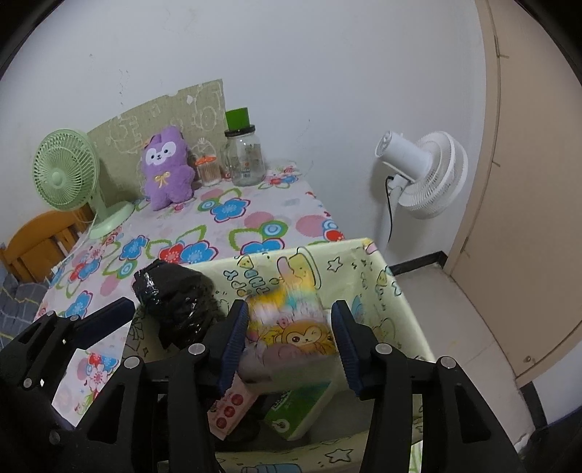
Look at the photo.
the point at x=98, y=213 further than 21 centimeters from cam
1: Yes 2: No
1
How far away does the point at x=380, y=100 sit from the point where this was shot?
1: 54.9 centimeters 2: 28.0 centimeters
1
Give me the depth of the point at x=107, y=169.
1: 49.8 centimeters 2: 80.9 centimeters
1
whether the point at x=212, y=77 is farther from the viewer than the point at x=252, y=267
1: No 2: Yes
2
